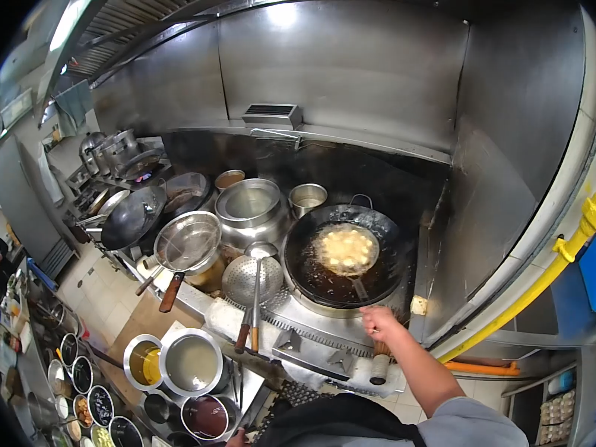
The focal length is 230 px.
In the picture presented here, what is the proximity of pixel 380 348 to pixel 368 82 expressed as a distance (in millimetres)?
1023

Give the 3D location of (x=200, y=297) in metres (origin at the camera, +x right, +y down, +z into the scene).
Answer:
(-0.372, 0.275, 0.777)

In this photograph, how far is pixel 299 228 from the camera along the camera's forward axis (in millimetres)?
884

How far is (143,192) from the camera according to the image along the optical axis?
41.13 inches

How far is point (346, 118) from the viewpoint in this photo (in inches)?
37.54

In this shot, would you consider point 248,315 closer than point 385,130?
Yes

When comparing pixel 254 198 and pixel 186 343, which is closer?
pixel 186 343

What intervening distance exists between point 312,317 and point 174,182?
3.714ft

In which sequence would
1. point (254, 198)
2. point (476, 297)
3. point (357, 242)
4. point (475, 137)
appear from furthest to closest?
point (254, 198), point (357, 242), point (475, 137), point (476, 297)

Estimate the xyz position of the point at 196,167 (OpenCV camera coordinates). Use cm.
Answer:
(-62.7, -34.8, 128.6)

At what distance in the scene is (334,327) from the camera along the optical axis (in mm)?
770

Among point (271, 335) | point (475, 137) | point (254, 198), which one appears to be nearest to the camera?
point (475, 137)

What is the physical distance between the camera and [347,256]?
2.639 feet

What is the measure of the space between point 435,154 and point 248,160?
35.44 inches

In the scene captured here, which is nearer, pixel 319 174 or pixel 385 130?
pixel 385 130

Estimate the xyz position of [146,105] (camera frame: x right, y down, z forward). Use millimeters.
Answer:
(-1186, -919, 1312)

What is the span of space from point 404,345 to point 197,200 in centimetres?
105.4

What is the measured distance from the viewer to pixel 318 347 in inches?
24.11

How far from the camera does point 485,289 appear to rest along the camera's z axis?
351 millimetres

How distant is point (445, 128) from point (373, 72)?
394 millimetres

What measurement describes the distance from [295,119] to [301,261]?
0.64m

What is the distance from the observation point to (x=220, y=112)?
1.15 metres

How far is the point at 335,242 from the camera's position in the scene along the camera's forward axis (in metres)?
0.85
